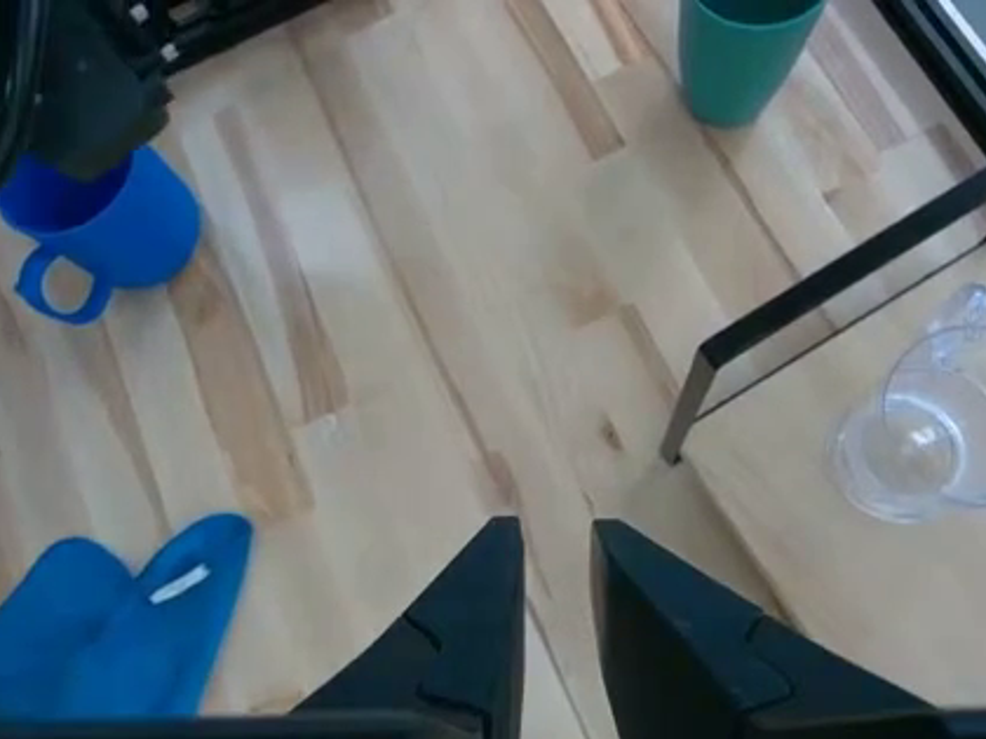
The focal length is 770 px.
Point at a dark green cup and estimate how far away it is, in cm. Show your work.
Position in the image: (745, 52)
Endpoints: (679, 64), (794, 64)
Apparent size = 794 - 679 = 115 px
Actual size: about 6.3 cm
Depth = focal length * actual size / apparent size = 770 * 6.3 / 115 = 42.2 cm
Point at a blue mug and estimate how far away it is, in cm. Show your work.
Position in the image: (106, 224)
Endpoints: (34, 246), (198, 205)
Apparent size = sqrt((198 - 34)^2 + (246 - 205)^2) = 169 px
Actual size: about 9.9 cm
Depth = focal length * actual size / apparent size = 770 * 9.9 / 169 = 45.1 cm
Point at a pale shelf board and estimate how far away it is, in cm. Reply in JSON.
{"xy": [881, 611], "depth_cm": 35.9}
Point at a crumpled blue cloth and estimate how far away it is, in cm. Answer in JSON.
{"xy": [106, 622], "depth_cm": 43.2}
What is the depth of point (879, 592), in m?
0.362
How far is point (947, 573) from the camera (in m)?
0.360
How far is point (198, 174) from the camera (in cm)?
51.6
